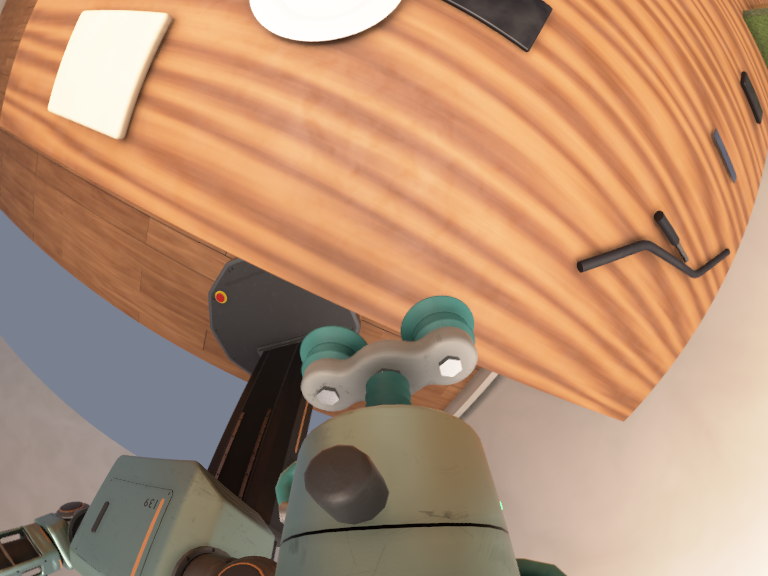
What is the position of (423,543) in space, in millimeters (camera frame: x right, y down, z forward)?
(6, 40, 34)

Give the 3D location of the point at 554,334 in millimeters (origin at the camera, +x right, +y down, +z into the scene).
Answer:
(257, 70, 399)

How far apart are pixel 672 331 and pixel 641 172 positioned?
367 millimetres

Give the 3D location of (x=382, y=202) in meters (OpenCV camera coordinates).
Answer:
(-0.002, -0.094, 0.320)

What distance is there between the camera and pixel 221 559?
20.4cm

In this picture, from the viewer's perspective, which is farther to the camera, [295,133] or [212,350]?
[212,350]

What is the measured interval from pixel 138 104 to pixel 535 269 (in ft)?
1.883

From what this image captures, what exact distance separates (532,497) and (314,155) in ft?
3.873

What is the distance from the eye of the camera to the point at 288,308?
948mm

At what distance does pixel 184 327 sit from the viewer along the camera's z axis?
1.269m

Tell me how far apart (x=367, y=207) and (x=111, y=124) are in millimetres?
372

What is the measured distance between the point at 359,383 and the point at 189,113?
36.6 cm

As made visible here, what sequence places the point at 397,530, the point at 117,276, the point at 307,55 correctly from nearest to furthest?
1. the point at 397,530
2. the point at 307,55
3. the point at 117,276

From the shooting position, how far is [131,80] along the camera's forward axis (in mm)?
215

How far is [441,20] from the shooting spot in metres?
0.233

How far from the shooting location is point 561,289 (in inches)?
14.52

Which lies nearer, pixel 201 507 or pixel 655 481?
pixel 201 507

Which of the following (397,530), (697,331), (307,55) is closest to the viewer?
(397,530)

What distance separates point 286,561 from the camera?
0.036 meters

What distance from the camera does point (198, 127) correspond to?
0.894ft

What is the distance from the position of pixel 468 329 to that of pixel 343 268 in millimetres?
254

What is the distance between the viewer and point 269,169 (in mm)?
300

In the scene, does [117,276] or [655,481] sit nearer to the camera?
[655,481]
